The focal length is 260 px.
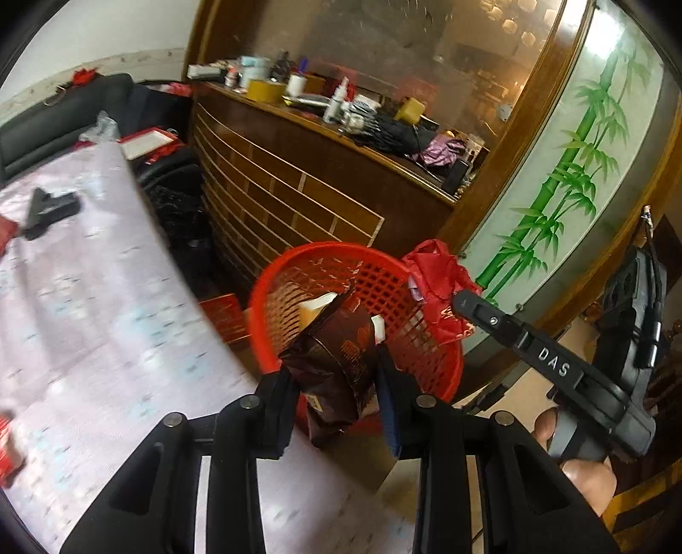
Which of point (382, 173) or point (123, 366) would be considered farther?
point (382, 173)

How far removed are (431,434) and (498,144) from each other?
416 mm

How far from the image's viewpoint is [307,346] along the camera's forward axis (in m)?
0.09

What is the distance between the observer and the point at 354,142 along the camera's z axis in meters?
0.44

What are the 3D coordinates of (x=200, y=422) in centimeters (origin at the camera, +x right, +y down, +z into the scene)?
(-4.7, 4.7, 7.0)

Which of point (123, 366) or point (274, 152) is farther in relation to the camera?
point (274, 152)

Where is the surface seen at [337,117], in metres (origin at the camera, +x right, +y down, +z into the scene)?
(-0.005, -0.353, 0.478)

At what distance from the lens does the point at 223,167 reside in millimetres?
722

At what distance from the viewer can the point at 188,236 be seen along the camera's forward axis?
0.83 m

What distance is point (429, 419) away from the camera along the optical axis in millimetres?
69

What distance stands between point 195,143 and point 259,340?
1086mm

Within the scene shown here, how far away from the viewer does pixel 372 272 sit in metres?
0.32

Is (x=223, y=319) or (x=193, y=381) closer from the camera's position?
(x=193, y=381)

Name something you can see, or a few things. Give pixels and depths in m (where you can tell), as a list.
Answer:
- pale floral cloth [85, 298]
- dark brown snack wrapper [337, 354]: 0.091 m
- red mesh trash basket [290, 273]
- wooden counter [299, 179]: 0.560 m
- bamboo-painted glass panel [567, 171]
- red wrapper [435, 277]

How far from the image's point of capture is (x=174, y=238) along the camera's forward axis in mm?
790

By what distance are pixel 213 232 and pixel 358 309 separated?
991 millimetres

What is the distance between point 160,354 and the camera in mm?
176

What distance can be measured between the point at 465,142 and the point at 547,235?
25.6cm
